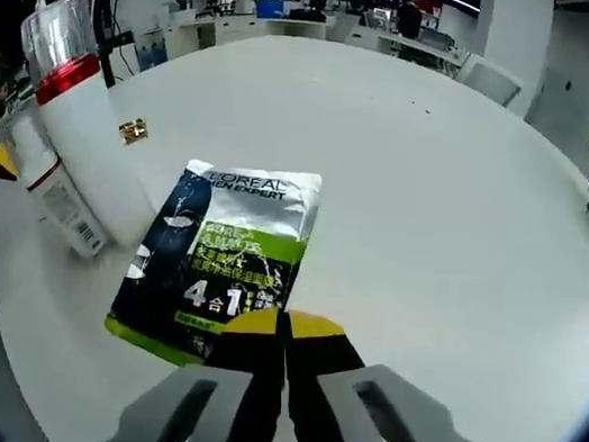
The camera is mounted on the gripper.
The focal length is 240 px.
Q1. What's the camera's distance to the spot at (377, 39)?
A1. 155 cm.

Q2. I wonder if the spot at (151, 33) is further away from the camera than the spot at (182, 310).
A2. Yes.

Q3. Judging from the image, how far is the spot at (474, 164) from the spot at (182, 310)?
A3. 35 cm.

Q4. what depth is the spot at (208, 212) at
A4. 16 cm.

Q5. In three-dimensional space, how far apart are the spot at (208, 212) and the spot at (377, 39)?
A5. 225 cm.

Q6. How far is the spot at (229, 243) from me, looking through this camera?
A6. 15 cm.

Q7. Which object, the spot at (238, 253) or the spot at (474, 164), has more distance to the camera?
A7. The spot at (474, 164).

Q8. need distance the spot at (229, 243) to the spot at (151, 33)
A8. 394 cm.

